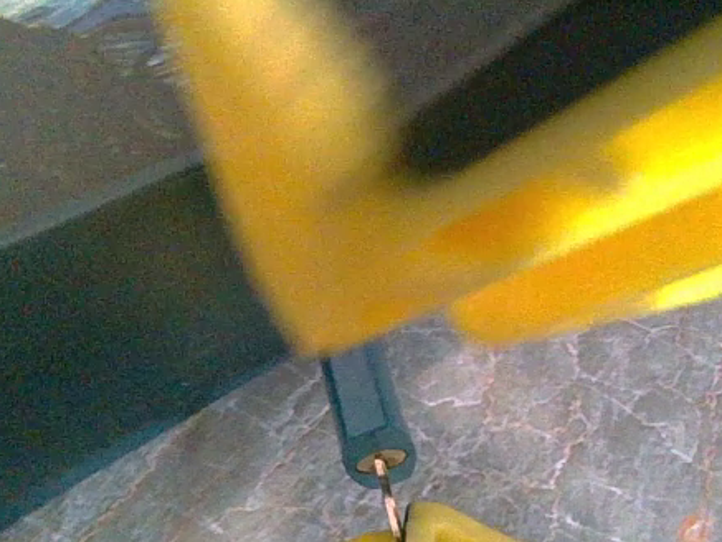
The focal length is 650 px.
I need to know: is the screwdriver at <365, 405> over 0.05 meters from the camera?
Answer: yes
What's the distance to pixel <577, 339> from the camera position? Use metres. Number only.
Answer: 0.165
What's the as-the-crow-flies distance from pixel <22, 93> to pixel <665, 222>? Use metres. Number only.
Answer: 0.082
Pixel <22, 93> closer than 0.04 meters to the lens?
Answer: no
